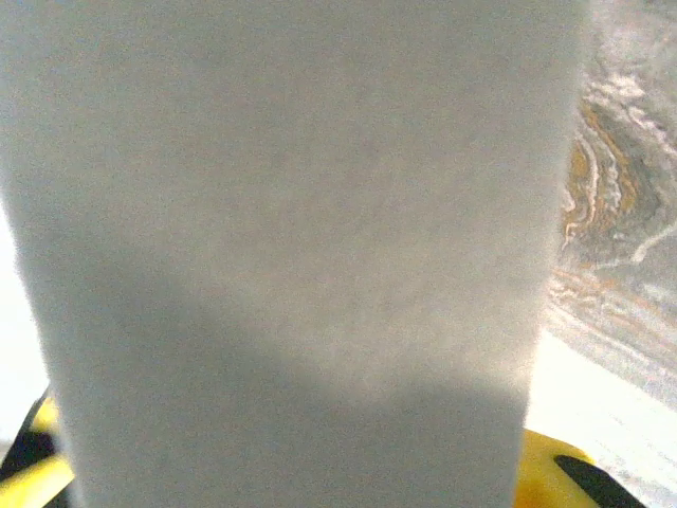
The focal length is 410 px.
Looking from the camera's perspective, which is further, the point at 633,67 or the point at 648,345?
the point at 648,345

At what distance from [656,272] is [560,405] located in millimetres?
87

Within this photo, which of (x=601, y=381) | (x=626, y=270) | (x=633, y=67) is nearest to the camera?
(x=633, y=67)

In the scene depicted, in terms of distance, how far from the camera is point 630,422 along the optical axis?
12.8 cm

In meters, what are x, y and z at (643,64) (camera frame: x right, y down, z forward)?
(0.053, -0.033, 0.072)

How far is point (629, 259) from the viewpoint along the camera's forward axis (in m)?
0.096

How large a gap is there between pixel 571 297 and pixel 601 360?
0.90 inches

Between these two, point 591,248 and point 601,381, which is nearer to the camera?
point 591,248

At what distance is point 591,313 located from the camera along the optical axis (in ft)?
0.382

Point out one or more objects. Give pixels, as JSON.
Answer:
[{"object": "box", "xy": [297, 266]}]

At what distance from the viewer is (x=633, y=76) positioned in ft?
0.244

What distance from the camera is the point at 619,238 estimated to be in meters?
0.095

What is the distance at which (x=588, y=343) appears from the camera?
0.125m

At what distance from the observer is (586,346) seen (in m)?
0.126

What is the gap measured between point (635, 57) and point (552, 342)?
96 mm

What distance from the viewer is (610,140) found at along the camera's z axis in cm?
8.4

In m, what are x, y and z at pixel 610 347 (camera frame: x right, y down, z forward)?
(0.078, 0.027, 0.117)

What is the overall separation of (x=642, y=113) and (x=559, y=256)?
48 mm
